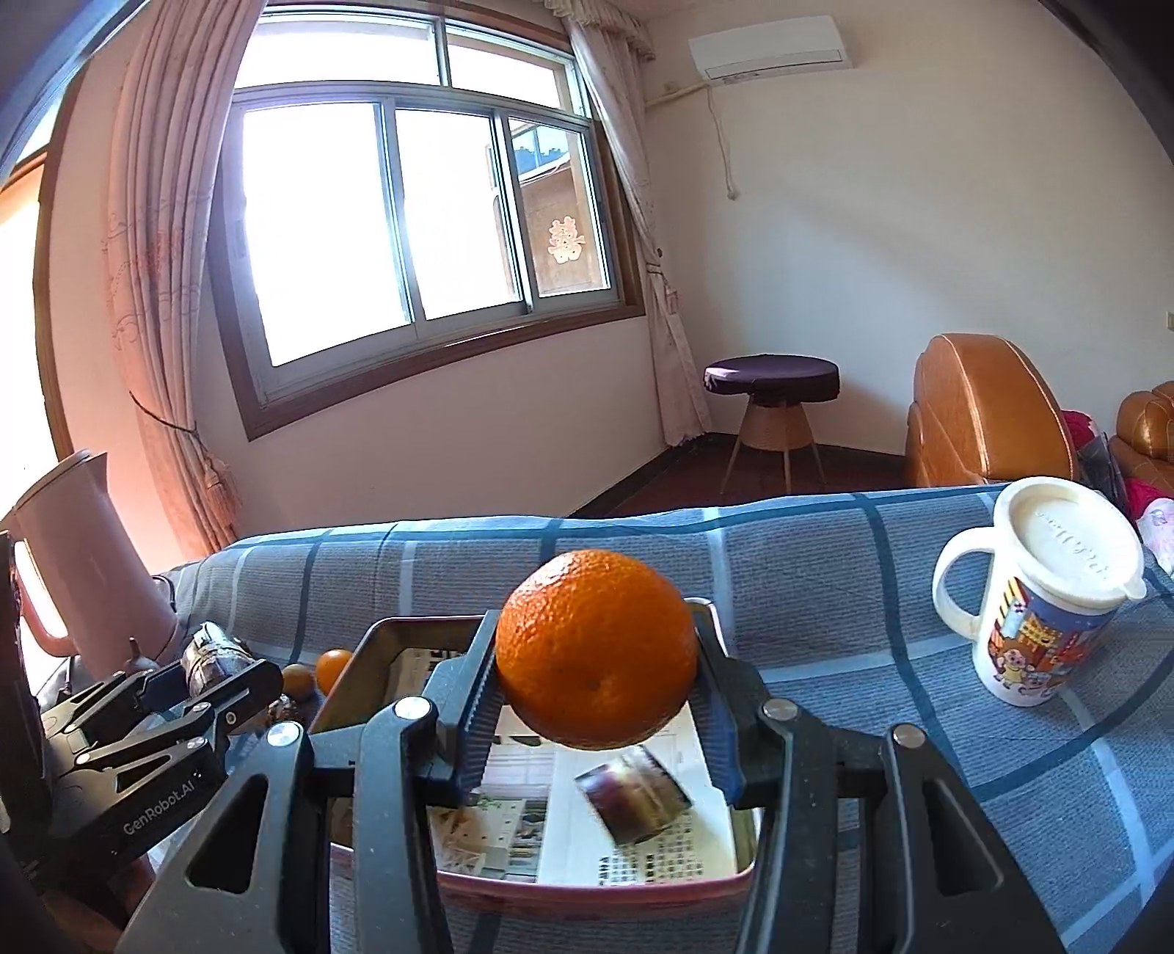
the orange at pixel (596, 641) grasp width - 45 millimetres
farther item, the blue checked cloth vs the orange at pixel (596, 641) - the blue checked cloth
